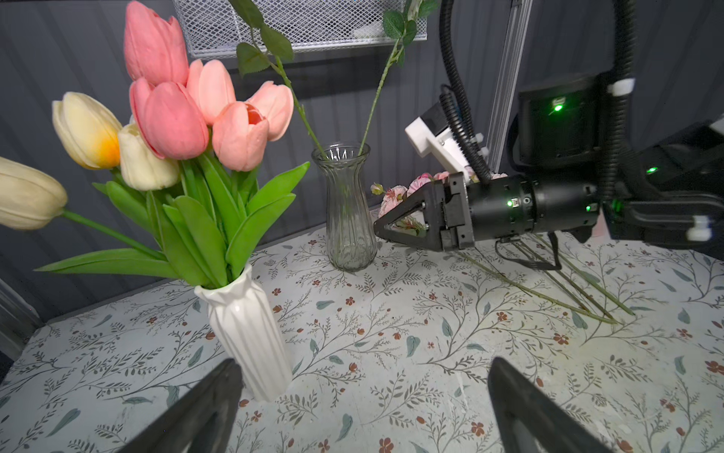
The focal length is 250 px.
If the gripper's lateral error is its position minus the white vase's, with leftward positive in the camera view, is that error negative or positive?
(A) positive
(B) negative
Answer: B
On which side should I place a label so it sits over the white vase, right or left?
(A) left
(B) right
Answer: A
